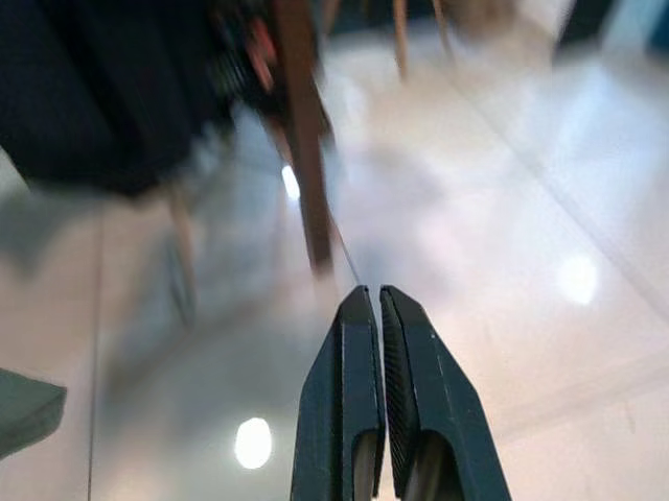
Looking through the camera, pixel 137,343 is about 0.825 m away.
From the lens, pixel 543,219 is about 0.922 m away.
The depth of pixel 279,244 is 0.925 m.
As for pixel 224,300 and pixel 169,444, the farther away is pixel 224,300.
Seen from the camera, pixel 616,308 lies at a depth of 0.803 m.
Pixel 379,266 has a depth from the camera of 0.871 m.
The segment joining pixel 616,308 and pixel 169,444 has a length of 0.858 m.
